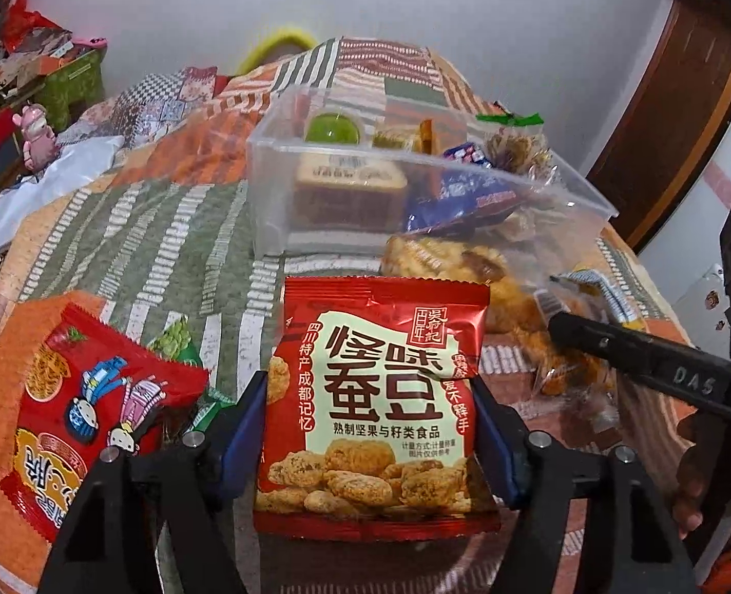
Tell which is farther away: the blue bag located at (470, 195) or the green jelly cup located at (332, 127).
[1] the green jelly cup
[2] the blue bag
1
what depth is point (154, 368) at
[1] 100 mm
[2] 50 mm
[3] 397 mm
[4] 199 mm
1
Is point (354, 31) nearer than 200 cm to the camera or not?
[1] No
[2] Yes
2
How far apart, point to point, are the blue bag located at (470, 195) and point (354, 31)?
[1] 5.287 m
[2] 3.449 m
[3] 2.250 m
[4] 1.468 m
4
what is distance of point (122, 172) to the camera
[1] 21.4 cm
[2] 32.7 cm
1
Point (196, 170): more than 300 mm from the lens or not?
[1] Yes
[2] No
2
